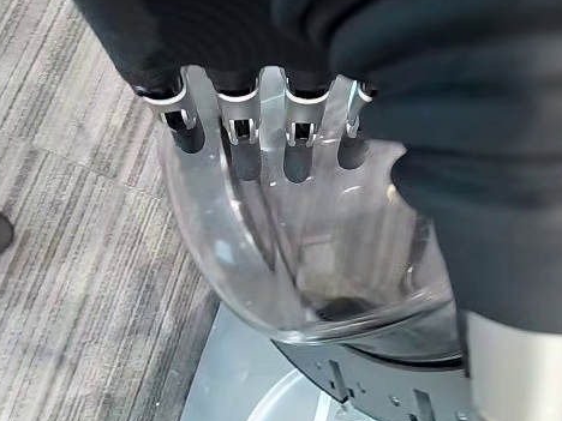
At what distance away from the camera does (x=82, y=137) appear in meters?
0.582

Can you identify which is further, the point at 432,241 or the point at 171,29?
the point at 432,241

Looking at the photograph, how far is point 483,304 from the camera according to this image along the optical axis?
0.067 meters

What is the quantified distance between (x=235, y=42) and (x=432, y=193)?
0.049 meters

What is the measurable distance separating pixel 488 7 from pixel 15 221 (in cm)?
62.0

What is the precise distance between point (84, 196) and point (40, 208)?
0.059m

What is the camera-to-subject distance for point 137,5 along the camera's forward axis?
71 millimetres

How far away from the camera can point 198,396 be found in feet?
1.893

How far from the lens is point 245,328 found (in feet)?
1.831

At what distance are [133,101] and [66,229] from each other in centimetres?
23.2

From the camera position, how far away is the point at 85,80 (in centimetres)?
59.2

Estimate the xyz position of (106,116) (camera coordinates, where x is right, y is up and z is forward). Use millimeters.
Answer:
(-276, 147, 603)

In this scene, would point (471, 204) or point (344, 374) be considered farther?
point (344, 374)

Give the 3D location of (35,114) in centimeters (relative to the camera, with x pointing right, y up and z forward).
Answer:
(-35.3, 13.8, 55.2)

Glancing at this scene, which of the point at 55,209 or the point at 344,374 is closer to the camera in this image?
the point at 344,374

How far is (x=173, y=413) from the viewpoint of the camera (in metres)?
0.622

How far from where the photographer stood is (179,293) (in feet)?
2.114

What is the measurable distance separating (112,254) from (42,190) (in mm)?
133

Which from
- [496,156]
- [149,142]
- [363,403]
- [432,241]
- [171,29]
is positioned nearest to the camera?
[496,156]

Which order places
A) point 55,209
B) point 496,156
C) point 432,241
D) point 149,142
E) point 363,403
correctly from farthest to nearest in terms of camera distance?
point 149,142, point 55,209, point 363,403, point 432,241, point 496,156

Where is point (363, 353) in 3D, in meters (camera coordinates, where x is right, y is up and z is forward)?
(0.070, -0.122, 0.313)

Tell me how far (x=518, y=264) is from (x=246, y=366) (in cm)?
51.3

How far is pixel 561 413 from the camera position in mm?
66
